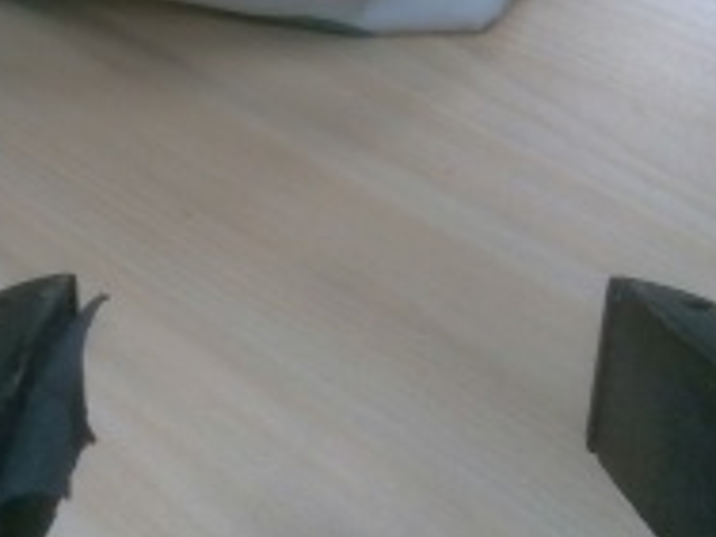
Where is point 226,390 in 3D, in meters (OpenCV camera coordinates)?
(-0.027, 0.025, 0.165)

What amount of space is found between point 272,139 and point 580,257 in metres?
0.078

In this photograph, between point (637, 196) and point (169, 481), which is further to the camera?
point (637, 196)

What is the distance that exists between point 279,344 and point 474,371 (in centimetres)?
4.0

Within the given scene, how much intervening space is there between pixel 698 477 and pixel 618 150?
0.138m

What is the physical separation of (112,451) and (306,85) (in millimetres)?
111

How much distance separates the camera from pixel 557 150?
0.687ft

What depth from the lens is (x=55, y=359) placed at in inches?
3.20

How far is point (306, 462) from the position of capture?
0.157 meters

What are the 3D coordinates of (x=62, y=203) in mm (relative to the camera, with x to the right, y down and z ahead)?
(-71, -16, 192)

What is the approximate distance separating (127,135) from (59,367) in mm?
135

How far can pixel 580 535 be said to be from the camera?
0.498 feet

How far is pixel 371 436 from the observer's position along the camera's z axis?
0.161 m

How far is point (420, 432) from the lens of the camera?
16.2cm

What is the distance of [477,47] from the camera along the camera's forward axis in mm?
231

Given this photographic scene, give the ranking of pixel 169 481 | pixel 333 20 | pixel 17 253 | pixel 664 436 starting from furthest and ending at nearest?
pixel 333 20 > pixel 17 253 > pixel 169 481 > pixel 664 436

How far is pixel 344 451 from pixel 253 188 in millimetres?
70

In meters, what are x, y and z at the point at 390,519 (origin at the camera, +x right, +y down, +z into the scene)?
(0.005, 0.045, 0.151)

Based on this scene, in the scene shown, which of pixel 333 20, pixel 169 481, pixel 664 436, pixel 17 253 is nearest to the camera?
pixel 664 436

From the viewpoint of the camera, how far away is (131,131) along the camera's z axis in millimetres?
207

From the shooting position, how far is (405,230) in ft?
0.630

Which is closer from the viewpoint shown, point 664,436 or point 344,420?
point 664,436
